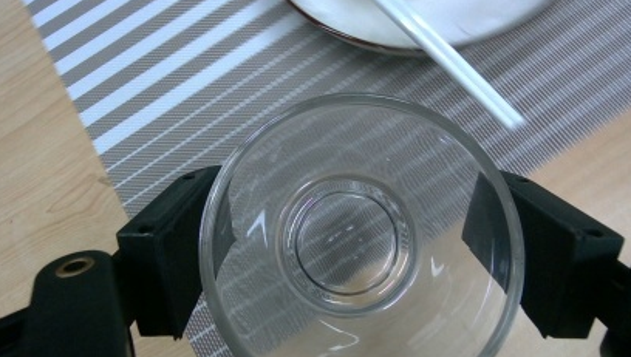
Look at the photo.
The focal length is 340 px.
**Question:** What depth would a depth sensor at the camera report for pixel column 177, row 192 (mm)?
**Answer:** 82 mm

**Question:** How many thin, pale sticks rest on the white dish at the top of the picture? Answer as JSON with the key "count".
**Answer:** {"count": 1}

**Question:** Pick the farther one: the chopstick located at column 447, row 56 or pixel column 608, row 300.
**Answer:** the chopstick located at column 447, row 56

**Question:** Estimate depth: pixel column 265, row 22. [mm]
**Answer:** 216 mm

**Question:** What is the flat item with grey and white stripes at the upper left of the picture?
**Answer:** It is a striped placemat.

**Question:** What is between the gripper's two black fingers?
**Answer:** A clear glass bowl is between the fingers.

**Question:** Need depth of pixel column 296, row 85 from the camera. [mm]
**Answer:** 205 mm

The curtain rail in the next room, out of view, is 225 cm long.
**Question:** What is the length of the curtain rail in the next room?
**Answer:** 225 cm

